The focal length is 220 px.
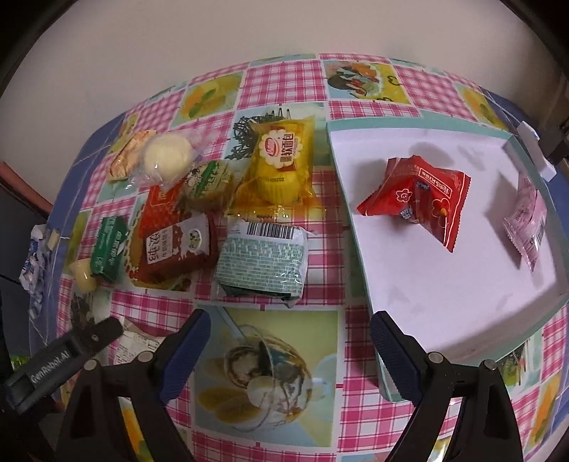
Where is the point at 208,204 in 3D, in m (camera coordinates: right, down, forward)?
(-0.073, -0.042, 0.189)

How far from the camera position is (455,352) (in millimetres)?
121

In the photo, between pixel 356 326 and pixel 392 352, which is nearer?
pixel 392 352

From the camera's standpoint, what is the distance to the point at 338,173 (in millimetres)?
155

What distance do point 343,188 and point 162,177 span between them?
17.2cm

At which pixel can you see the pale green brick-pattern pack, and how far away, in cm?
(263, 259), 14.6 cm

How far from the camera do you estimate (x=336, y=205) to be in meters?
0.18

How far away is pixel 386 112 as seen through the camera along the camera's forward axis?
21.3 cm

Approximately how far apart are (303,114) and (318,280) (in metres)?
0.20

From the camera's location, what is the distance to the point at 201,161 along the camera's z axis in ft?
0.74

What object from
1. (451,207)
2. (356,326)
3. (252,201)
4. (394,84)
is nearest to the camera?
(451,207)

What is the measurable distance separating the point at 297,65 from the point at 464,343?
16.45 inches

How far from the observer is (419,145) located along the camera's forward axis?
187 mm

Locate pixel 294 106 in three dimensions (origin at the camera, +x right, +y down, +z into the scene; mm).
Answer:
(8, -183, 235)

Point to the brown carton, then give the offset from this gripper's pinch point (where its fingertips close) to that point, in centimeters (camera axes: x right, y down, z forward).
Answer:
[178,245], offset (-9.1, -4.0, 3.4)

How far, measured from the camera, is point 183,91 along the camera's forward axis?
297 mm

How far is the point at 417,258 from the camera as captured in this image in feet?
0.50

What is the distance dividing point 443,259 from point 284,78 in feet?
1.04

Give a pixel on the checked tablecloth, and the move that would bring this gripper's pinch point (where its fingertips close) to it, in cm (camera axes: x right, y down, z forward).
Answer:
(270, 355), offset (-1.4, 4.2, 1.9)

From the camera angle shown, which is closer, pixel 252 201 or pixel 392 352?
pixel 392 352

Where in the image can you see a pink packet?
(526, 220)

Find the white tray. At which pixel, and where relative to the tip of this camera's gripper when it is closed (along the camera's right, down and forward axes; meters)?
[445, 284], offset (0.124, -0.009, 0.012)

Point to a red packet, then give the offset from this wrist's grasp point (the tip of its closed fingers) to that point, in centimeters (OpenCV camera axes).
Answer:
[416,199], offset (8.9, -7.2, 0.3)
